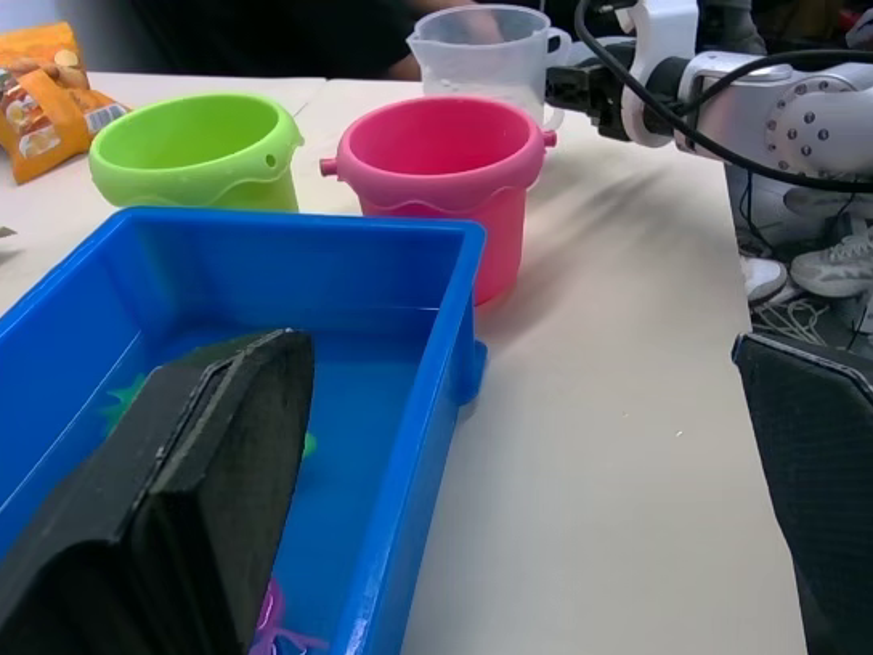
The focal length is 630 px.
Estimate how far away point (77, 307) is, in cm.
28.8
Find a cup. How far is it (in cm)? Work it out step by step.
Position in the image: (503, 63)
Endpoints: (413, 32), (546, 71)
Span in the image = sqrt((546 - 413)**2 + (71 - 32)**2) = 139 px
Real span ~ 9.3 cm
Distance from the camera = focal length * real span / span in the image = 630 * 9.3 / 139 = 42.2 cm
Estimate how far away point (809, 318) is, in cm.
138.5
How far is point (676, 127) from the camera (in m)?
0.375
